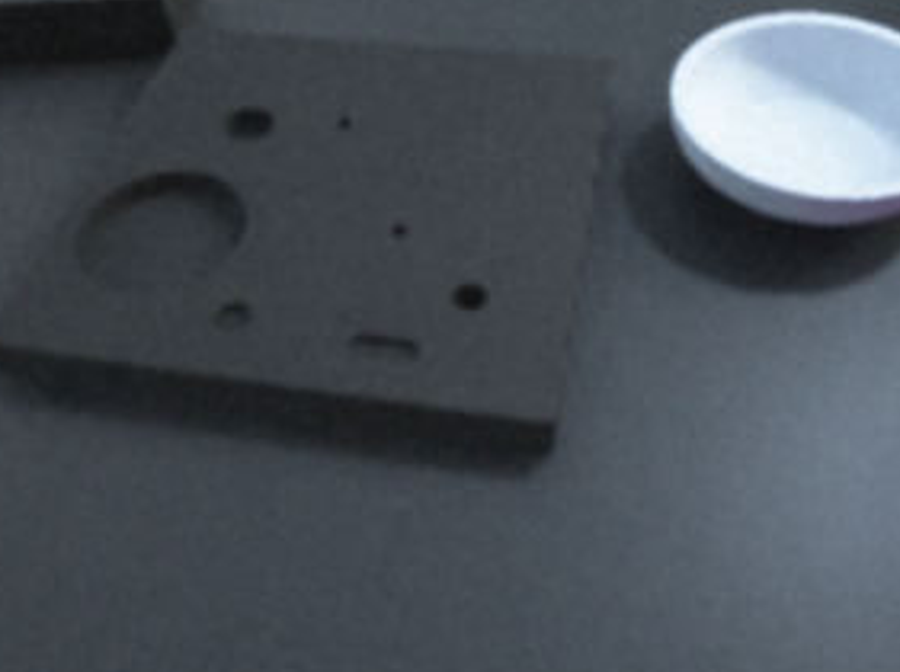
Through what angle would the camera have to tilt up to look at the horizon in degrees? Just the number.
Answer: 52
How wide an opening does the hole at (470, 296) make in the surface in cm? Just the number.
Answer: 1.0
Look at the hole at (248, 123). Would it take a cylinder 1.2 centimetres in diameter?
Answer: yes
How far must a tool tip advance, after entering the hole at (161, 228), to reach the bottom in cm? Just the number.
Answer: 0.9
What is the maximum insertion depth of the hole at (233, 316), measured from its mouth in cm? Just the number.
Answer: 0.3
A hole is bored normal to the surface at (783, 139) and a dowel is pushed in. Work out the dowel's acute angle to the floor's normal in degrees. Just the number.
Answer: 0
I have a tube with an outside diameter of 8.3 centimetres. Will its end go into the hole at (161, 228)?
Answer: no
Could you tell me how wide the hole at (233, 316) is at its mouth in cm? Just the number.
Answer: 1.0
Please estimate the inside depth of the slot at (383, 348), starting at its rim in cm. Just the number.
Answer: 0.3
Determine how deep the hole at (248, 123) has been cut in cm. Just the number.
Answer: 0.8
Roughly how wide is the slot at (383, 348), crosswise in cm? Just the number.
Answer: 0.8
